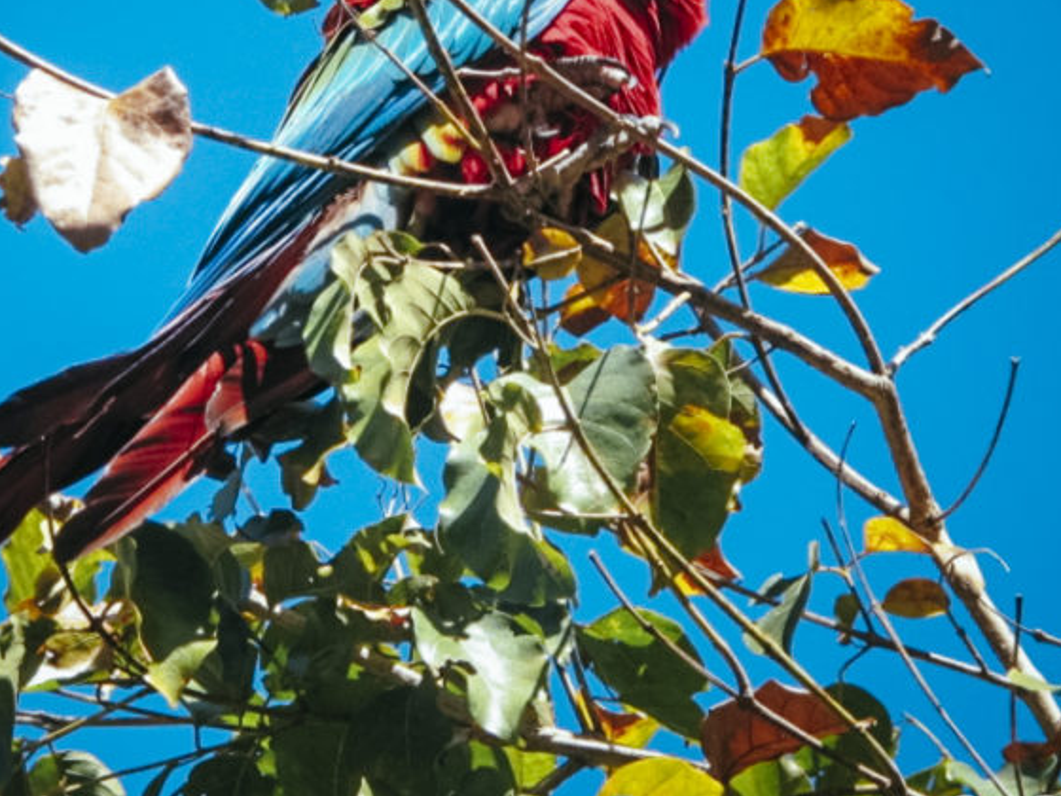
* **the thin twig at (1052, 237) camera depth:** 1.28 m
* **the thin twig at (1052, 237) ↔ the orange leaf at (861, 48) distance:** 0.15 m
